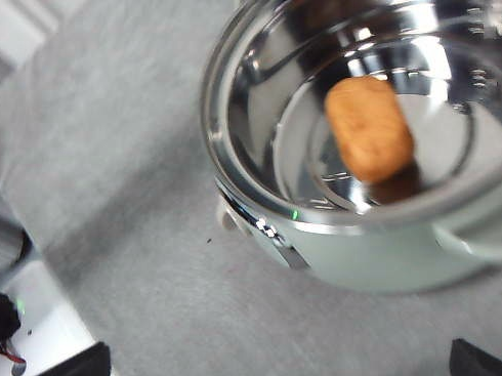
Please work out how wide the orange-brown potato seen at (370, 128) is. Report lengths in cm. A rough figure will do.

Approx. 5 centimetres

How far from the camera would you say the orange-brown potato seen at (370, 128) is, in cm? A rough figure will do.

Approx. 32 centimetres

